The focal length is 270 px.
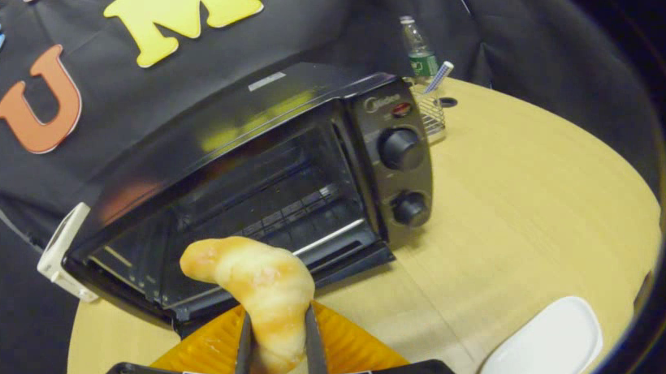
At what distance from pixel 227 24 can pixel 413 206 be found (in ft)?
2.081

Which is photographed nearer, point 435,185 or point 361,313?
point 361,313

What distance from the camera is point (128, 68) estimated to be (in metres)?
0.432

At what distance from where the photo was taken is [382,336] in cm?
21.0

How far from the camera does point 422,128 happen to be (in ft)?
0.685

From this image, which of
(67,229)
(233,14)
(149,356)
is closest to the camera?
(149,356)

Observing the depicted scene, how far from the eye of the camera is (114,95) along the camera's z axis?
43.7 cm

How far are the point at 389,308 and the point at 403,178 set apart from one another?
0.146 m

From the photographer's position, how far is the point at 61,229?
0.350 m

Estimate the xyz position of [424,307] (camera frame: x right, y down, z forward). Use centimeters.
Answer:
(9.9, 13.1, 22.4)

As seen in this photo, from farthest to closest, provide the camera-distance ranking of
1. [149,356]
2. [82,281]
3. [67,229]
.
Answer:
[67,229] > [149,356] > [82,281]

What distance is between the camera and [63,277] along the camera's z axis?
26.3cm

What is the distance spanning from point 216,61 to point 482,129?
2.009 ft

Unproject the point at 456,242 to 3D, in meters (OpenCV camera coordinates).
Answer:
(0.148, 0.068, 0.274)

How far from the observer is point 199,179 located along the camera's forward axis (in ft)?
0.511

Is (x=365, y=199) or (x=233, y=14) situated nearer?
(x=365, y=199)

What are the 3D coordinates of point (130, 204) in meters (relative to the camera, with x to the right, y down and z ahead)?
(-0.152, 0.013, 0.153)

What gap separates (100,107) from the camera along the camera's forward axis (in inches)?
16.81

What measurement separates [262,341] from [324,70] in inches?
11.20

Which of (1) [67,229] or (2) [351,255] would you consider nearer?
(2) [351,255]

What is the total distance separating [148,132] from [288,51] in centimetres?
43.3

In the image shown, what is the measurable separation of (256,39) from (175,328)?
696 millimetres

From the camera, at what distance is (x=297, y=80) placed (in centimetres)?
25.6
